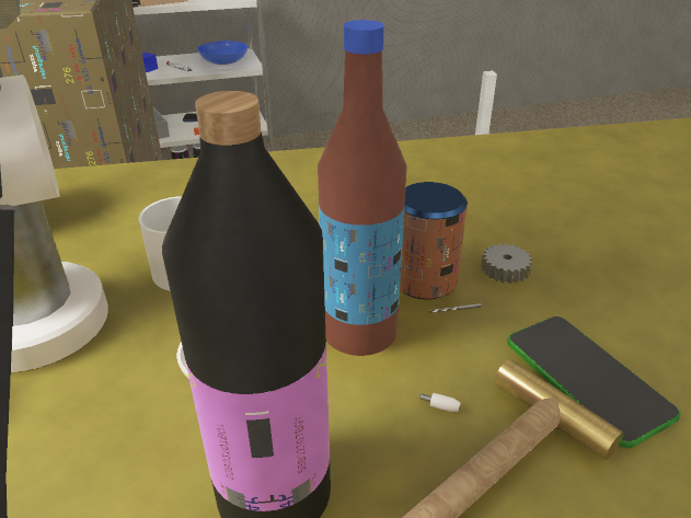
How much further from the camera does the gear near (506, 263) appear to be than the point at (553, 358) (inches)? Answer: 4.4
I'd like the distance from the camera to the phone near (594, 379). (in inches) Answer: 21.7
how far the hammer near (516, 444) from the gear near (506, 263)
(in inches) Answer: 10.2
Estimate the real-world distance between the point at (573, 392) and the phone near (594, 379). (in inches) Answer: 1.1
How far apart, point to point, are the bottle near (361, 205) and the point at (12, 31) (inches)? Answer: 38.6
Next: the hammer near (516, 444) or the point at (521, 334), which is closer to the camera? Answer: hammer near (516, 444)
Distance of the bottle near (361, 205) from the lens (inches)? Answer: 19.4
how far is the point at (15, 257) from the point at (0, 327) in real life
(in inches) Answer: 14.9
